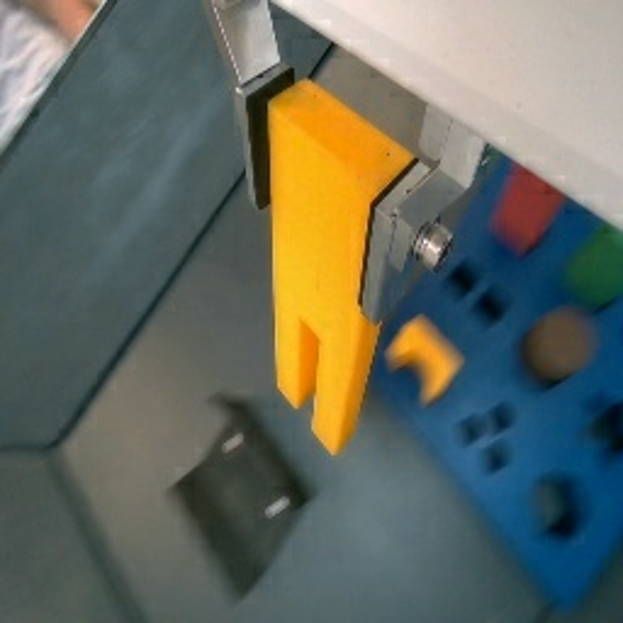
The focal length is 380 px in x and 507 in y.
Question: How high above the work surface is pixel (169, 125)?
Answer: 7.2 cm

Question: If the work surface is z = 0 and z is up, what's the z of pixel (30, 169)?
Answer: 13.0 cm

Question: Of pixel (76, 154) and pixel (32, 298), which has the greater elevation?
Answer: pixel (76, 154)

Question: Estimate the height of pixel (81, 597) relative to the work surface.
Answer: 3.0 cm

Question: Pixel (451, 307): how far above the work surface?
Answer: 4.9 cm

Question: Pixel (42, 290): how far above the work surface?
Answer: 7.8 cm

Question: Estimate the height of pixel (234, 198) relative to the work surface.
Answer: 0.0 cm

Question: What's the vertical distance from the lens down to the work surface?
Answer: 43.4 cm

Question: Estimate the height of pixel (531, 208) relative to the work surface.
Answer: 10.1 cm

